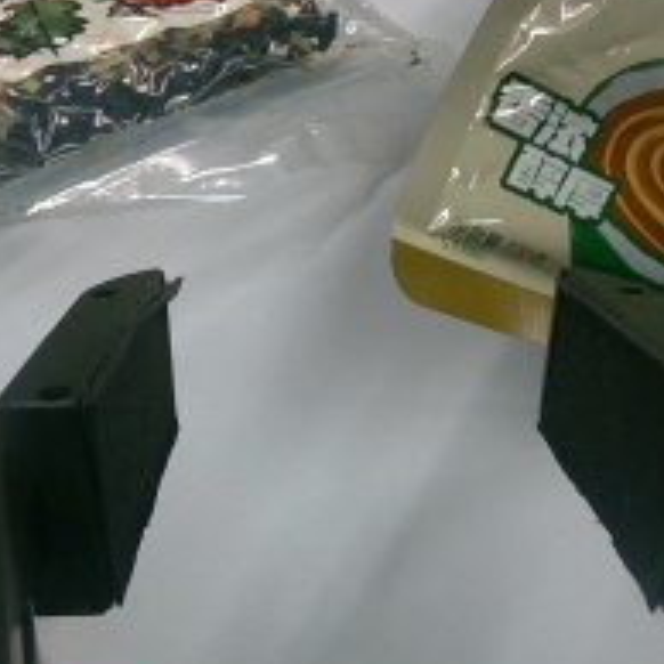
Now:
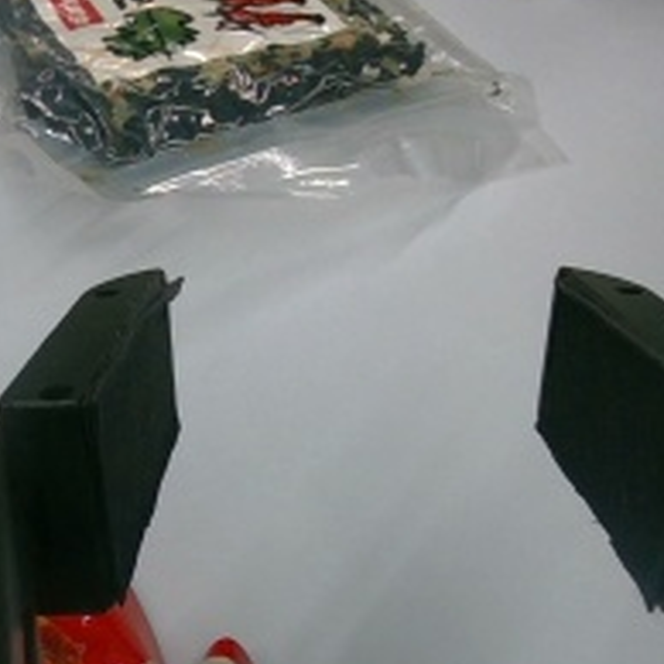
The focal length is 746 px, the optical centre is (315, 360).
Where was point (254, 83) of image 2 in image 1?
[151, 74]
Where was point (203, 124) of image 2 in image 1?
[97, 125]
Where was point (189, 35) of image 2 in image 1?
[78, 26]
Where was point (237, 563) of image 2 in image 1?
[149, 617]
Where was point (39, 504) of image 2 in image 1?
on the gripper
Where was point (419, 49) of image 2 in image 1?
[331, 20]
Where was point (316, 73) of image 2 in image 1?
[218, 57]
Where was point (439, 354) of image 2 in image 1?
[362, 361]
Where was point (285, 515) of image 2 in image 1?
[199, 558]
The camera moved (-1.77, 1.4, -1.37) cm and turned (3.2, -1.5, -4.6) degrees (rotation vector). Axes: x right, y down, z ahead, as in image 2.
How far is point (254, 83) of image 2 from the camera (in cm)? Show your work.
Match in image 1: (151, 74)
Lens distortion: small
With the camera's turn undone = (151, 74) rotated by (-3.2, 1.5, 4.6) degrees = (196, 111)
Parallax in x = 196 - 254 = -58 px
Pixels from centre = 196 - 315 = -119 px
Depth = (focal length * move right - pixels from centre * move ahead) / parallax = (746 * (-1.77) - (-119) * (-1.37)) / (-58) = (-1320.42 - 163.03) / (-58) = -1483.45 / (-58) = 25.6 cm
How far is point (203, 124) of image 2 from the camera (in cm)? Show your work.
Match in image 1: (97, 125)
Lens distortion: small
With the camera's turn undone = (97, 125) rotated by (-3.2, 1.5, 4.6) degrees = (139, 156)
Parallax in x = 139 - 203 = -64 px
Pixels from centre = 139 - 315 = -176 px
Depth = (focal length * move right - pixels from centre * move ahead) / parallax = (746 * (-1.77) - (-176) * (-1.37)) / (-64) = (-1320.42 - 241.12) / (-64) = -1561.54 / (-64) = 24.4 cm
